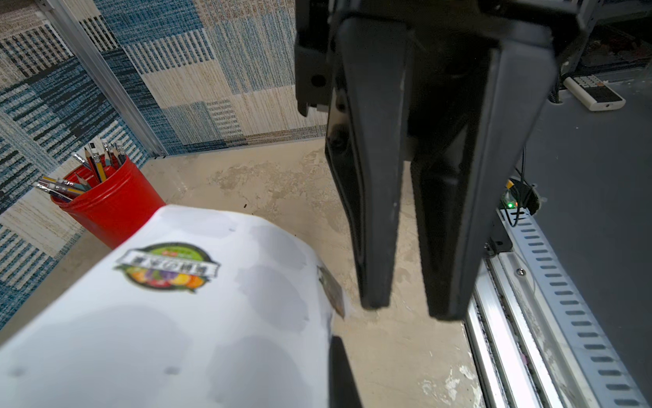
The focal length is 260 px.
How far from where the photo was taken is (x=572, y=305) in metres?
0.292

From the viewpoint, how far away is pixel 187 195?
0.591m

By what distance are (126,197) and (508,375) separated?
0.536 m

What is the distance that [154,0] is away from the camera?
543 millimetres

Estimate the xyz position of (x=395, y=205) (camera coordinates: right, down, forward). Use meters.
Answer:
(0.021, 0.000, 0.078)

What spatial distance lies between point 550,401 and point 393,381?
14.5 centimetres

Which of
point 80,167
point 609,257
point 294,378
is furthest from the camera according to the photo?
point 80,167

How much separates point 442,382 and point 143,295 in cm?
30.4

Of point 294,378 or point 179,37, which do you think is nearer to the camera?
point 294,378

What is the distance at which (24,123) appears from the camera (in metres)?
0.519

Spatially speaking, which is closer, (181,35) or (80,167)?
(80,167)

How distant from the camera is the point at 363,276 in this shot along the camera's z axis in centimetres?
8.4

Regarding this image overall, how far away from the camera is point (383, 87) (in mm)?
79

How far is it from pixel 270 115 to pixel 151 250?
66.3 cm

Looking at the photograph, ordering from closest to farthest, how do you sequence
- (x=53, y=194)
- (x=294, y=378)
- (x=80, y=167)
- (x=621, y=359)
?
1. (x=294, y=378)
2. (x=621, y=359)
3. (x=53, y=194)
4. (x=80, y=167)

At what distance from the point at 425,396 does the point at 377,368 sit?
5.3 cm

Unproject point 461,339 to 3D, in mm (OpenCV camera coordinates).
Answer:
(152, 143, 293)

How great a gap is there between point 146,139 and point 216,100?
25.7 cm

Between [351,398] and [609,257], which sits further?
[609,257]

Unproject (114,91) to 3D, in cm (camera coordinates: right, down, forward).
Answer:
(-53.9, -26.8, 67.6)

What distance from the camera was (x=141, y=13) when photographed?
0.562 meters

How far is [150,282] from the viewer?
0.234 feet

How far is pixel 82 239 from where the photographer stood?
561 millimetres
